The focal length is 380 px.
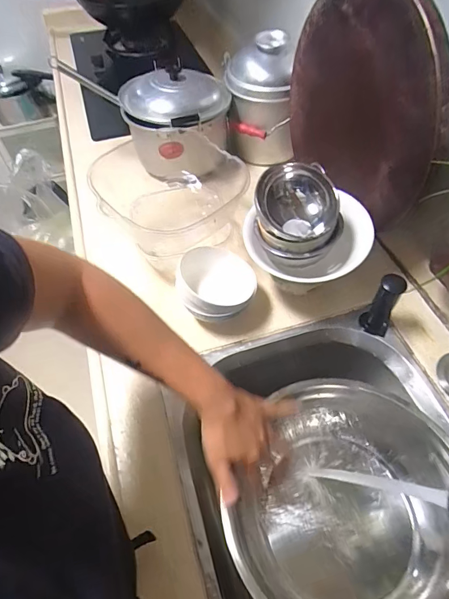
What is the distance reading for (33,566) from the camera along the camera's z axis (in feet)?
0.627

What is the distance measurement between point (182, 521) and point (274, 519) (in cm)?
12.2

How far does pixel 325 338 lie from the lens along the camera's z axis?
2.126 ft

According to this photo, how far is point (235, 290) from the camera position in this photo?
0.690 meters

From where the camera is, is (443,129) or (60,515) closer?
(60,515)

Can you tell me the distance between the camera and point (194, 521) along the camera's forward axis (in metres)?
0.476

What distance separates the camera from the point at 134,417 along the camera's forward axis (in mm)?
542

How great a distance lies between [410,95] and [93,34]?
1.695 meters

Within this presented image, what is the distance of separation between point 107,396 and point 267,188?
15.33 inches

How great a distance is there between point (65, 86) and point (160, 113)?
0.766 feet

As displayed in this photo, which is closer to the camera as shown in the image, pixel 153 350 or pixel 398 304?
pixel 153 350

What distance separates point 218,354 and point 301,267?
19.5 cm

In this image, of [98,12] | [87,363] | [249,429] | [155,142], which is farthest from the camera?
[98,12]

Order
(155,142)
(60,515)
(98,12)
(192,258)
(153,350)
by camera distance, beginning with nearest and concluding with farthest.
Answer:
(60,515), (153,350), (192,258), (155,142), (98,12)

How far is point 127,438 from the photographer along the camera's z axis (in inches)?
20.86

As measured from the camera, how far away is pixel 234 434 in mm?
429

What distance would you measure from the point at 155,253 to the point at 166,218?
9.9 cm

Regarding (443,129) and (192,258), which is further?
(192,258)

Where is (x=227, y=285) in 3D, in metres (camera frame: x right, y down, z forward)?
(0.005, -0.026, 0.686)

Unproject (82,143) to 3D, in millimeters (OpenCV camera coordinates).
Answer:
(-383, -421, 1021)

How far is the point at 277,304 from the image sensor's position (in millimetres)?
684

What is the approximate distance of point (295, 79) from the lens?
78.3 cm

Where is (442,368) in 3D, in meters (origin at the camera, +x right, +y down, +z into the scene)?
(0.347, 0.110, 0.602)
